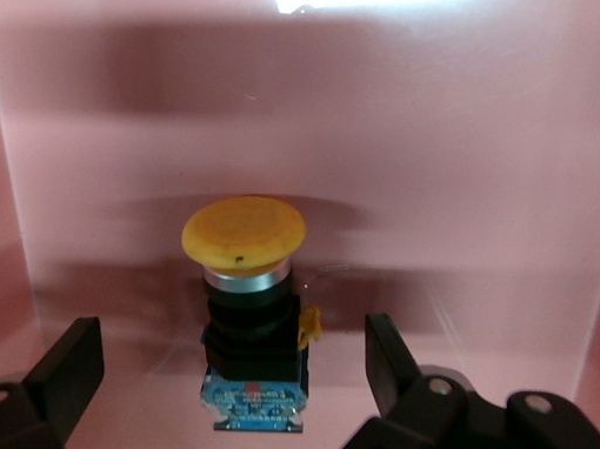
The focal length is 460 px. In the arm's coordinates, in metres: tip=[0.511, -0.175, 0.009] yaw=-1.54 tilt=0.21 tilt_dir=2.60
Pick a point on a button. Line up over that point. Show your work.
Button: pixel (250, 292)
Going straight down, the gripper lands at: (235, 334)
Error right in the image ≈ 0.007 m
Error up in the image ≈ 0.026 m
Image right, in the arm's axes = (cos(yaw), sin(yaw)) = (cos(-1.54), sin(-1.54)) = (0.031, -1.000)
Image up, in the arm's axes = (-sin(yaw), cos(yaw)) = (1.000, 0.031)
Move = error right * image right + error up * image up = 0.007 * (0.031, -1.000) + 0.026 * (1.000, 0.031) = (0.026, -0.006) m
New position = tip + move = (0.511, -0.175) + (0.026, -0.006) = (0.537, -0.181) m
Distance to move = sqrt(0.026^2 + (-0.006)^2) = 0.027 m
Already lined up (within 0.02 m)? 0.027 >= 0.02, so no
